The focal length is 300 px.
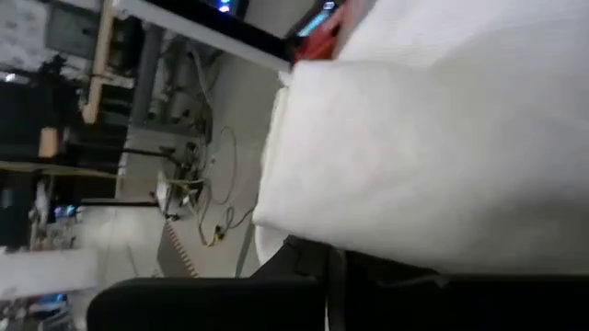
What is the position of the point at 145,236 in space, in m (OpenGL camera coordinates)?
(-1.725, -0.782, -3.380)

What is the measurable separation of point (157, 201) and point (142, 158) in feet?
1.42

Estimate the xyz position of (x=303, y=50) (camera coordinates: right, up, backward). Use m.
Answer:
(0.022, 0.423, -1.064)

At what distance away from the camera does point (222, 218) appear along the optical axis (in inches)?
86.50

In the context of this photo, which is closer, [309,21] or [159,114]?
[309,21]

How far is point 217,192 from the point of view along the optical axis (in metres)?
2.29

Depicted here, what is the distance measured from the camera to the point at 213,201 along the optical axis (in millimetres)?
2320

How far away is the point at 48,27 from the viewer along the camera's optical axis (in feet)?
7.90

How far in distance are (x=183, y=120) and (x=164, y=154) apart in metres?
0.36

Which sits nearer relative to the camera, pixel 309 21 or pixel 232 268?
pixel 309 21

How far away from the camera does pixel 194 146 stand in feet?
8.70

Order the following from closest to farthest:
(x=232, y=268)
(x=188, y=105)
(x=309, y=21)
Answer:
(x=309, y=21), (x=232, y=268), (x=188, y=105)

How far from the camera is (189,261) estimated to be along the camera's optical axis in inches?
100.11

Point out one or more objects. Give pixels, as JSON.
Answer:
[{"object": "white towel", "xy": [442, 138]}]

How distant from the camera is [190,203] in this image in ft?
8.41

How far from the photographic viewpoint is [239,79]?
2183 millimetres

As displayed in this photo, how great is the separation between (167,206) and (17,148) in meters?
1.13

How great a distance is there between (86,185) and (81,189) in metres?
0.05
